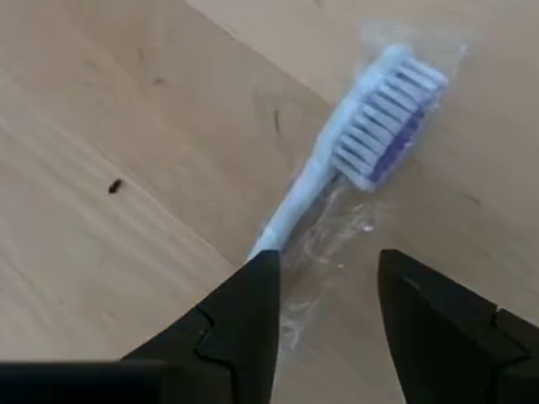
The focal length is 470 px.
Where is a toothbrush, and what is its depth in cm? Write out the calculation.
Position in the image: (370, 134)
Edge pixels: (315, 142), (377, 186)
Span in the image = √((377 - 315)² + (186 - 142)²) = 76 px
True span ≈ 1.9 cm
Depth = focal length × true span / span in the image = 470 × 1.9 / 76 = 11.8 cm
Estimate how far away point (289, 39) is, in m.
0.12
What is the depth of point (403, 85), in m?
0.11
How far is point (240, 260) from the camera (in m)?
0.12
